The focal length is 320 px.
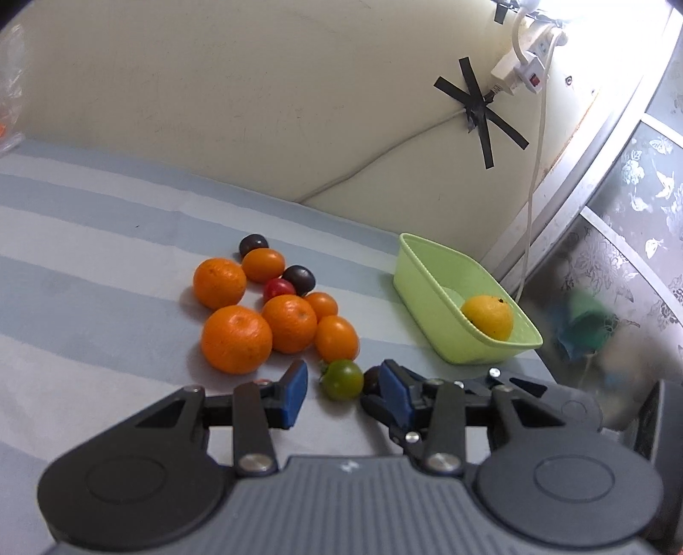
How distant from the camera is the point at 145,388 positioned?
0.448ft

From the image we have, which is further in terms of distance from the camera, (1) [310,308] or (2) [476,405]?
(1) [310,308]

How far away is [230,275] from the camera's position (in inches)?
7.62

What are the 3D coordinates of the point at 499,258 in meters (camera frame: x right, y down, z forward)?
(0.319, -0.075, 0.625)

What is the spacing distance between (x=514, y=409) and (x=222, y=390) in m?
0.147

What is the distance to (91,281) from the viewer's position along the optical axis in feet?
0.519

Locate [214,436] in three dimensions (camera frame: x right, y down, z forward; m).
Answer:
(-0.068, 0.072, 0.139)

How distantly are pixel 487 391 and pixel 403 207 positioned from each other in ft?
1.257

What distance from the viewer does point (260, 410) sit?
84mm

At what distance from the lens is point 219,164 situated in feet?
1.195

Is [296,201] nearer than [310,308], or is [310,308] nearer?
[310,308]

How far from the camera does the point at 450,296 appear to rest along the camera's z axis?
0.425 m

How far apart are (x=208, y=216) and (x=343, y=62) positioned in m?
0.250

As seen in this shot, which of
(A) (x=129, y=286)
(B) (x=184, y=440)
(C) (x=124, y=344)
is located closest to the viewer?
(B) (x=184, y=440)

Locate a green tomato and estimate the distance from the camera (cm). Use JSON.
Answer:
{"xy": [342, 379], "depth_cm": 18.9}

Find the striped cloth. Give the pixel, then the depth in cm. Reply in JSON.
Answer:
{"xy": [86, 299], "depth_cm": 14.7}

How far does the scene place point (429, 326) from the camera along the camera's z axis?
303mm

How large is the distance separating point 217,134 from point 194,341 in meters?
0.287

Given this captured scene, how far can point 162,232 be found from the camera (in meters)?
0.233

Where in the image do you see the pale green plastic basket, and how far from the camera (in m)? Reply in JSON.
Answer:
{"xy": [431, 281], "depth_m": 0.291}

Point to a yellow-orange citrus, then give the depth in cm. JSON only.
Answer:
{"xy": [487, 316], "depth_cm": 31.4}
